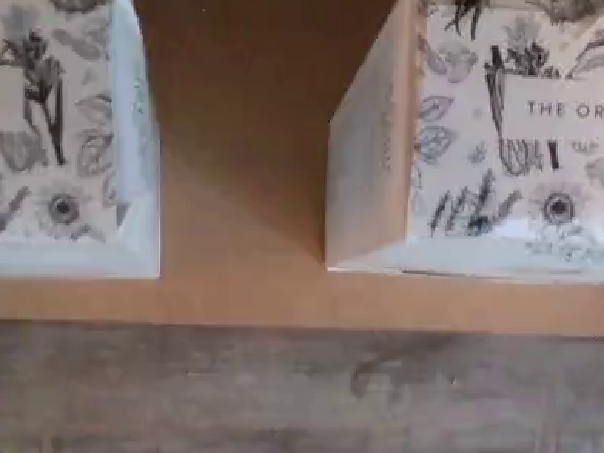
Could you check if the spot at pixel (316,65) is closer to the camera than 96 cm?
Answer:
yes
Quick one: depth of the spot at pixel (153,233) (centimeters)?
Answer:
34.5 cm
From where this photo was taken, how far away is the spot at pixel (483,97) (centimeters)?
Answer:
22.0 cm
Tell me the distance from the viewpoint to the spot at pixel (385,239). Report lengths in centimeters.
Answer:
24.5 cm
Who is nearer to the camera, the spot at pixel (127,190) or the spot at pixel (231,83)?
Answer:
the spot at pixel (127,190)
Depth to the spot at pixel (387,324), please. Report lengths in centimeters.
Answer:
40.3 cm
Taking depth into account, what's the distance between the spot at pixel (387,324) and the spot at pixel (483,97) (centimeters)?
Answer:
19.7 cm
